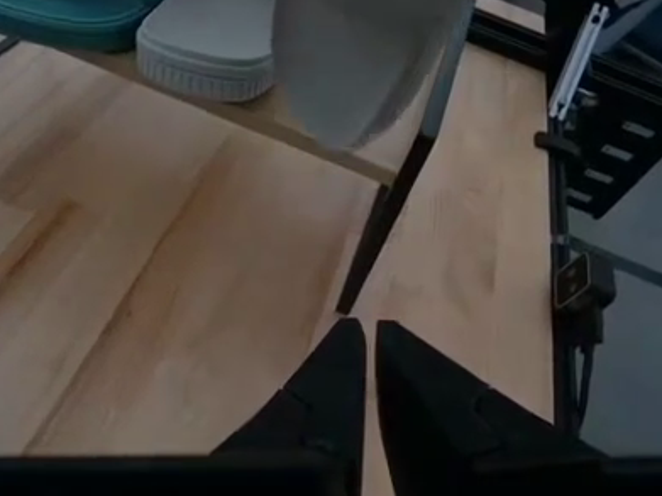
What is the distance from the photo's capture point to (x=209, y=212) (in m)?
0.466

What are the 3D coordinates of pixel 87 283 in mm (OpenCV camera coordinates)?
(-177, 26, 393)

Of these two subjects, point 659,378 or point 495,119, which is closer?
point 495,119

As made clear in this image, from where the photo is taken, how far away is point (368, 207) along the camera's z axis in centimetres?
52.5

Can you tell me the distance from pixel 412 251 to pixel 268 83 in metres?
0.234

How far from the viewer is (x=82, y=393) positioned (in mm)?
344

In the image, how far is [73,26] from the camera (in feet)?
0.969

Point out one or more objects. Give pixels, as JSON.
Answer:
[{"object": "carried grey slide", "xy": [364, 38]}]

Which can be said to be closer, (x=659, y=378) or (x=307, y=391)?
(x=307, y=391)

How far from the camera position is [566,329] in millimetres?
479

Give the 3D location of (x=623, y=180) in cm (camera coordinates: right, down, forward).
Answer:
(46.6, -10.8, 88.0)

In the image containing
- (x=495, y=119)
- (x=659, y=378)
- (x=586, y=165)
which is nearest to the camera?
(x=495, y=119)

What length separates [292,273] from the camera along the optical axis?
0.450 m

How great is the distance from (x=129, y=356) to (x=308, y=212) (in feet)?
0.673

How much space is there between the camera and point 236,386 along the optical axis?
0.375m

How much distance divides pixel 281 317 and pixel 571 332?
0.252 m

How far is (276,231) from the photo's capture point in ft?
1.558

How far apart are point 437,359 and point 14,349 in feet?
1.143
